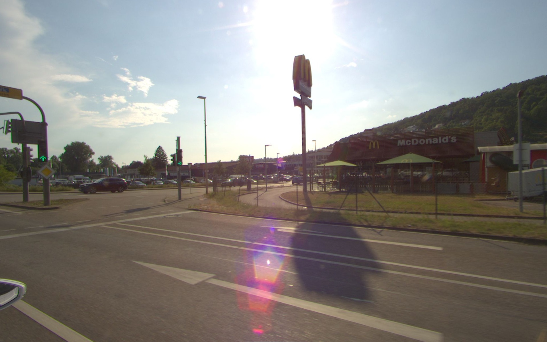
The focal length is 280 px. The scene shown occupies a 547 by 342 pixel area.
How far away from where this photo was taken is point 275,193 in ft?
90.5

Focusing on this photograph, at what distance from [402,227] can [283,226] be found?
3466 mm

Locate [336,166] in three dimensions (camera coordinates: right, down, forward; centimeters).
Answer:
(663, -100, 2938)

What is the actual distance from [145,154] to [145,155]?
13.2 inches

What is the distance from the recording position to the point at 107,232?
26.0 ft

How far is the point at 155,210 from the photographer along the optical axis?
13.4 meters

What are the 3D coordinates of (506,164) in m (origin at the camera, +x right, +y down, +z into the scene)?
(15.91, -0.79, 19.10)

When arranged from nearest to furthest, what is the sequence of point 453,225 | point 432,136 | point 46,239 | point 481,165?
point 46,239
point 453,225
point 481,165
point 432,136

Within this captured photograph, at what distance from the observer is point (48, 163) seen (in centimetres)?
1495

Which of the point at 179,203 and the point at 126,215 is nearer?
the point at 126,215

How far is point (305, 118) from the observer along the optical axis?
25.3 m

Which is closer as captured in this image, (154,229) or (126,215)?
(154,229)

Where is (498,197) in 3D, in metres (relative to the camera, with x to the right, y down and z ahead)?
(14.63, 1.33, 18.25)

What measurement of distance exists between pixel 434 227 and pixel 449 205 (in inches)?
311

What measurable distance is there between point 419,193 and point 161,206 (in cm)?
1871

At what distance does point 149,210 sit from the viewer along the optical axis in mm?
13259

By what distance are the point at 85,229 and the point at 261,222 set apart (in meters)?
5.37

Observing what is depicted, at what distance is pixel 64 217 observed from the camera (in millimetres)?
10899

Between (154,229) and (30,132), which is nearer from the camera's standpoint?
(154,229)

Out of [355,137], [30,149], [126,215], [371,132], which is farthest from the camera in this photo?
[371,132]

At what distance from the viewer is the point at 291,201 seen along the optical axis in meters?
19.5

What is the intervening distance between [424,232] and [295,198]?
13323mm

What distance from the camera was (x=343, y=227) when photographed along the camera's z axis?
8.41 m
